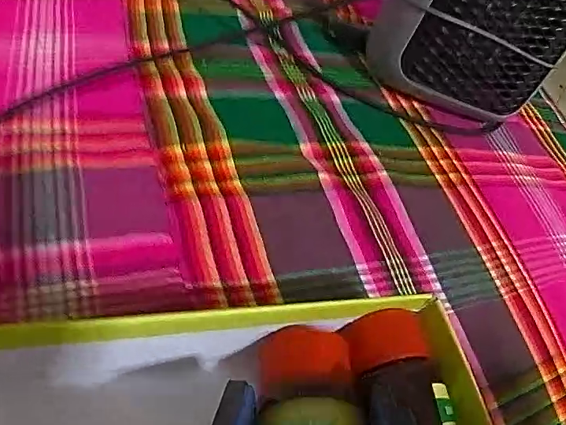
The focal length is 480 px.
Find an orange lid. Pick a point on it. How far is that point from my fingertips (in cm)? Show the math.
Where the fingertips would meet: pixel (312, 393), depth ~ 13.1 cm
Orange lid: pixel (390, 334), depth ~ 14.5 cm
Forward = object depth - fingertip depth = 14.5 - 13.1 = 1.4 cm
Right of the fingertips ~ 2.4 cm
Down from the fingertips ~ -1.4 cm
Total distance = sqrt(forward**2 + right**2 + down**2) = sqrt(1.4**2 + 2.4**2 + (-1.4)**2) = 3.1 cm
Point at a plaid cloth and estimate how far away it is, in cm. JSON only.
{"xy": [220, 178], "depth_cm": 19.4}
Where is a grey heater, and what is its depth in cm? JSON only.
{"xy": [535, 3], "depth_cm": 21.7}
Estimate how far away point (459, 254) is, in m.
0.23
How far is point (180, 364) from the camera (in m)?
0.14
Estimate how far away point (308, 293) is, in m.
0.18
